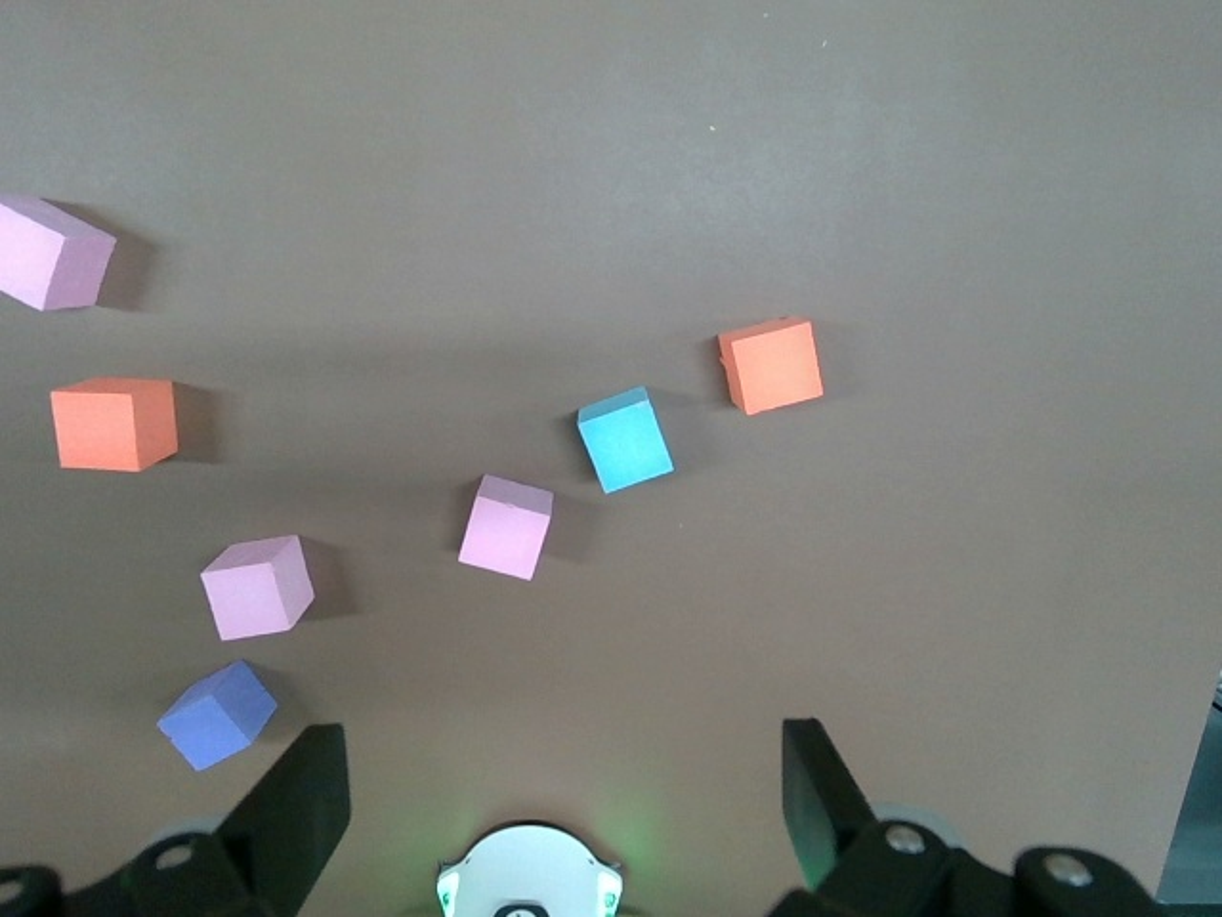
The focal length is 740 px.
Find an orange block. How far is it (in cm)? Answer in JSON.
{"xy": [117, 425], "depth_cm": 56.0}
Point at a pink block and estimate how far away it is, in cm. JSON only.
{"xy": [260, 591], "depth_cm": 60.0}
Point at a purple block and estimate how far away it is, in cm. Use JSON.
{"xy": [52, 256], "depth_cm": 52.4}
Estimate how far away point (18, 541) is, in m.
0.646
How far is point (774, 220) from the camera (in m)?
0.589
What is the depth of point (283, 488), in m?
0.639
